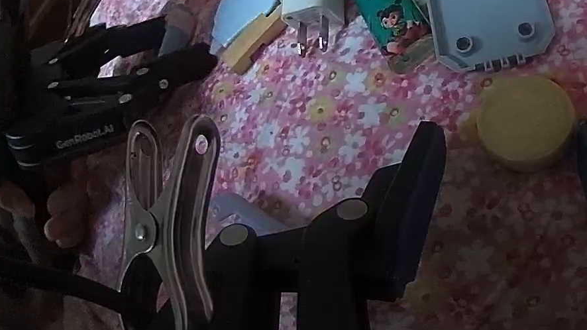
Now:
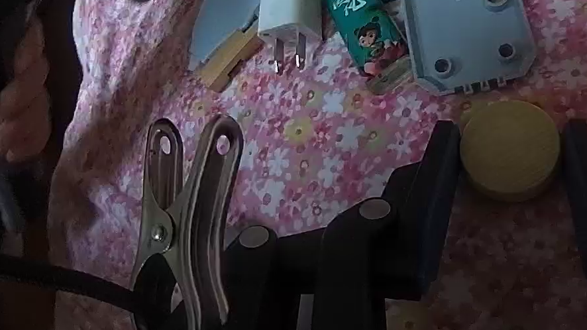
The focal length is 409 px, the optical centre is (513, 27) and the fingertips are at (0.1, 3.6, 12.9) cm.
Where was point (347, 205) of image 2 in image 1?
[368, 180]
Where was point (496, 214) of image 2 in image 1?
[514, 184]
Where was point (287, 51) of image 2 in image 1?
[310, 34]
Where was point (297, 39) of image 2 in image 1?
[320, 22]
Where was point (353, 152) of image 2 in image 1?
[375, 129]
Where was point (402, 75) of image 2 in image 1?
[424, 54]
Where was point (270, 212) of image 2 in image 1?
[290, 189]
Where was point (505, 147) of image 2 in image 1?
[522, 119]
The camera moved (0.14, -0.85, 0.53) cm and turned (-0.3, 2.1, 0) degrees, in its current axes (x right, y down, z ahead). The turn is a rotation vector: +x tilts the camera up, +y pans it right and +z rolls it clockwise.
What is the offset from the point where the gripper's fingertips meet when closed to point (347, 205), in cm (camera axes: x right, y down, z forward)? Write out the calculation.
Same point in image 1: (368, 180)
Lens distortion: too large to triangulate
Depth by eye ≈ 12.3 cm
Right of the camera ≈ -5.7 cm
Down from the camera ≈ 6.1 cm
Offset = (right, down, depth) − fingertips = (-5.7, 6.1, 12.3) − (0.1, 3.6, 12.9) = (-5.8, 2.5, -0.6) cm
Would the fingertips close on that exact spot? no
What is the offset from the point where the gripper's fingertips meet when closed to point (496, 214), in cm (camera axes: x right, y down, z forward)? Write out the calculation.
Same point in image 1: (514, 184)
Lens distortion: too large to triangulate
Depth by eye ≈ 11.6 cm
Right of the camera ≈ -0.5 cm
Down from the camera ≈ 5.7 cm
Offset = (right, down, depth) − fingertips = (-0.5, 5.7, 11.6) − (0.1, 3.6, 12.9) = (-0.6, 2.1, -1.3) cm
Would the fingertips close on that exact spot? maybe
